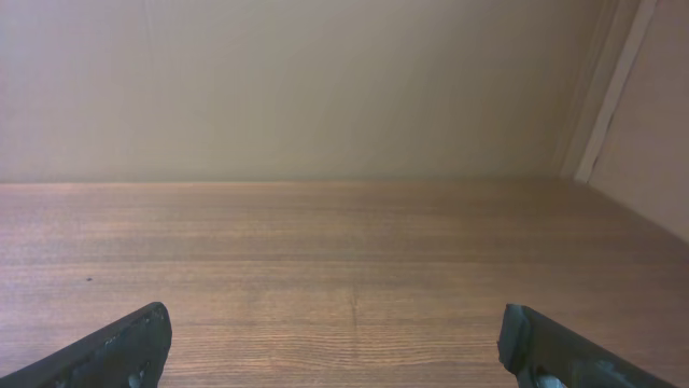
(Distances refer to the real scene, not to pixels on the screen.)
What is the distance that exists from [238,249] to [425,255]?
0.763 feet

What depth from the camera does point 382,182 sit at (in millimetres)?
630

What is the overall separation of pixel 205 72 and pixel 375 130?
0.965ft

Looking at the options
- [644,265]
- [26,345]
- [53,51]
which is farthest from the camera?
[53,51]

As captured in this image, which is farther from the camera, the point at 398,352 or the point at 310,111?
the point at 310,111

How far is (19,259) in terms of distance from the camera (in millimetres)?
405

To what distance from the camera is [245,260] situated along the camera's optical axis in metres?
0.416

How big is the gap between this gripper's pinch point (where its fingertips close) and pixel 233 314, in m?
0.277

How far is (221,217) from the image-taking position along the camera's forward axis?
1.653 feet

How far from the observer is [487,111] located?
615mm

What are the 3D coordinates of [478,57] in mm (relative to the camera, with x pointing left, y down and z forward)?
(-227, -224, 574)

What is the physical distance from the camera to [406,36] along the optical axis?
1.808ft

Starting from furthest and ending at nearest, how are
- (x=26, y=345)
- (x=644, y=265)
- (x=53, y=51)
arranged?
(x=53, y=51) > (x=644, y=265) > (x=26, y=345)

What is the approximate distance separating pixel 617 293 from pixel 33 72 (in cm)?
83.9

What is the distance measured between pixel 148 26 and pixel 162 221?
29.0 centimetres

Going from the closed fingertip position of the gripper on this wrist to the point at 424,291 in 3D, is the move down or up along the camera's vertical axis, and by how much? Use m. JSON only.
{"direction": "down", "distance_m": 0.071}

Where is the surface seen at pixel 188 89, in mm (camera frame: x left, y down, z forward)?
(244, -166, 559)

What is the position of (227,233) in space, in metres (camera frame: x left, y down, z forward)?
(0.151, 0.054, 0.466)

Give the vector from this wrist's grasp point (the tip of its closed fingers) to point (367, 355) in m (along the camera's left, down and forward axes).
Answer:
(-0.023, 0.105, 0.207)

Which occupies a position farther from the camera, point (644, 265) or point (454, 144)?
point (454, 144)

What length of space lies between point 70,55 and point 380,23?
0.474m

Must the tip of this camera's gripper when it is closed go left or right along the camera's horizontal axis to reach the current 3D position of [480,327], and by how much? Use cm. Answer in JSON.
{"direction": "right", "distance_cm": 13.4}

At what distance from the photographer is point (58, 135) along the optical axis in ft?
1.876

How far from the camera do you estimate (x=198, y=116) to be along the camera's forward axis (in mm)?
578

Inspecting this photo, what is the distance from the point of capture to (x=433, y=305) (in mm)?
356

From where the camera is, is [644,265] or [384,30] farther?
[384,30]

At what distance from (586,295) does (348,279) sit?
0.850ft
